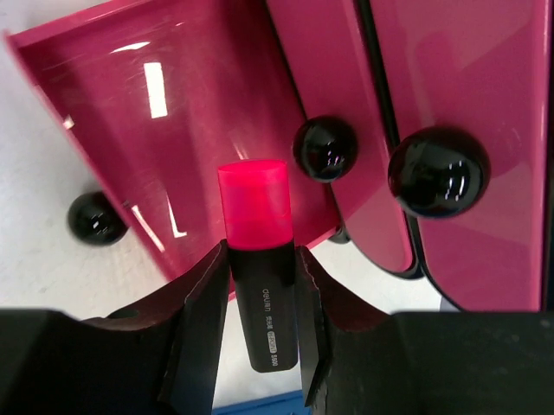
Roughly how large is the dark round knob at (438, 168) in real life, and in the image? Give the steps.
True span: about 2.8 cm
Opposite edges: (438, 127), (438, 217)
Span in the image = 217 - 127 = 90 px
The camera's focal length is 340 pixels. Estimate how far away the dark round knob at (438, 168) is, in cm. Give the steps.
Depth = focal length * true span / span in the image = 340 * 2.8 / 90 = 10.6 cm
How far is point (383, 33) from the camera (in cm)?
10.5
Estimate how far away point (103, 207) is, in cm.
17.1
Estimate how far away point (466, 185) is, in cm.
9.8
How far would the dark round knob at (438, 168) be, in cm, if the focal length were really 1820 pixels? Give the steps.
Depth = focal length * true span / span in the image = 1820 * 2.8 / 90 = 56.6 cm
